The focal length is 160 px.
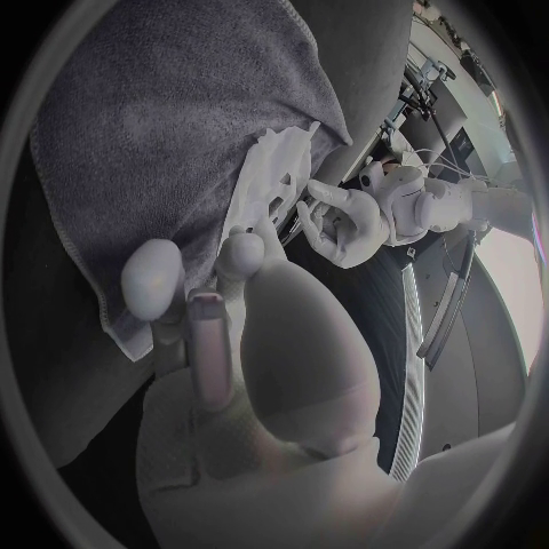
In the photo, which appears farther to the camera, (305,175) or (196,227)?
(305,175)

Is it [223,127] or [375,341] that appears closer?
[223,127]

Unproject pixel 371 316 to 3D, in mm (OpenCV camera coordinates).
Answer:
(924, 313, 1220)

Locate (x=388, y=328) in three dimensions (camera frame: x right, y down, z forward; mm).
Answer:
(1186, 445, 1249)

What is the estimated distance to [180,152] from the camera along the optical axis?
6.0 cm

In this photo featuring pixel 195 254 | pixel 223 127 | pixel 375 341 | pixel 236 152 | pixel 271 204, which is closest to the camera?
pixel 223 127

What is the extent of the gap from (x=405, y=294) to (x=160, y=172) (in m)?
2.345

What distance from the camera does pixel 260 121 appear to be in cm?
8.4

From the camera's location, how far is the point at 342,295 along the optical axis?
1184 millimetres

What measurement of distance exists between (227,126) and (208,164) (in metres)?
0.024

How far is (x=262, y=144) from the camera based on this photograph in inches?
4.17

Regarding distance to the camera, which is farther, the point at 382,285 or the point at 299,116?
the point at 382,285

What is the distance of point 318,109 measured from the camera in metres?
0.098

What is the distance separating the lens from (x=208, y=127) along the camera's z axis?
6.2cm

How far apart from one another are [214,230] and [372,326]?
1487 millimetres

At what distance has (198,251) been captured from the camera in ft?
0.484

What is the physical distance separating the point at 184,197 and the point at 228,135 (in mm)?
41

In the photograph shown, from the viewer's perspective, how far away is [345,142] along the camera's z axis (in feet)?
0.595

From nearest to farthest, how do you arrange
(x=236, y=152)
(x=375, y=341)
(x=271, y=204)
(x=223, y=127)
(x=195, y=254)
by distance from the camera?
(x=223, y=127) → (x=236, y=152) → (x=195, y=254) → (x=271, y=204) → (x=375, y=341)

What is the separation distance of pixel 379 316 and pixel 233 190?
1.618 meters

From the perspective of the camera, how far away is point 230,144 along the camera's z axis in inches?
3.46

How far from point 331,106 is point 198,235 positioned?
0.154 meters

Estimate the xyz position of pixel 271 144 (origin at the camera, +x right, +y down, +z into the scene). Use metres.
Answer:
(0.001, -0.086, 0.111)
